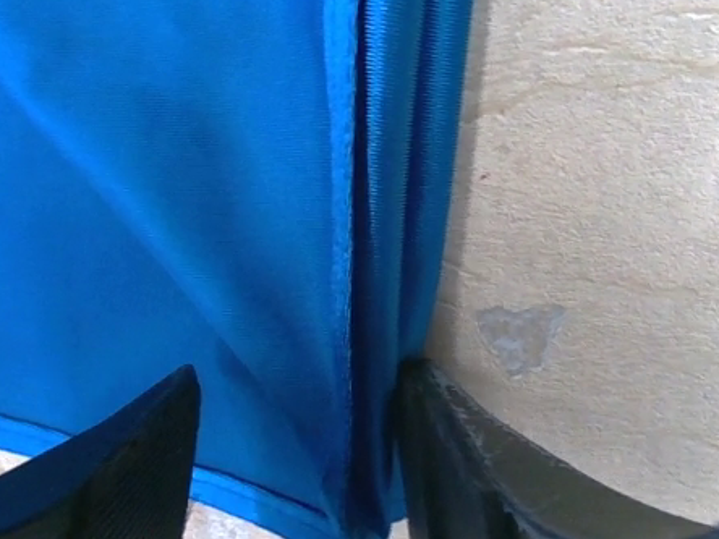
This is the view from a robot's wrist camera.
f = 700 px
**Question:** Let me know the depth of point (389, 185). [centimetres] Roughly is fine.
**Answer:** 13 cm

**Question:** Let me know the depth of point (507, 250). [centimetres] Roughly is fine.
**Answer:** 14 cm

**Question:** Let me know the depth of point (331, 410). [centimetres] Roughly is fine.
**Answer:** 15 cm

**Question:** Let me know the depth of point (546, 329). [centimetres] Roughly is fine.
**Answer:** 14 cm

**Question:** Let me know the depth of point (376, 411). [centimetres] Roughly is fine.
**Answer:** 15 cm

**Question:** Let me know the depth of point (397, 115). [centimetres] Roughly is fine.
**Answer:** 13 cm

